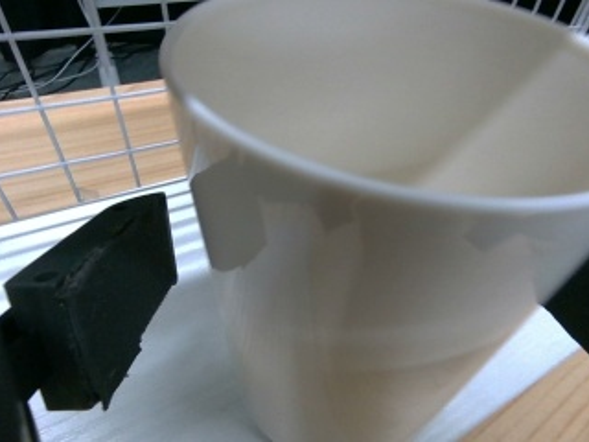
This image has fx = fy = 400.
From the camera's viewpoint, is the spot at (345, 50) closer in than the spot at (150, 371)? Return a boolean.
true
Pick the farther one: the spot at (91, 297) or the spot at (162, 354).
the spot at (162, 354)
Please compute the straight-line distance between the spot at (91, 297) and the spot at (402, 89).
around 3.1 inches
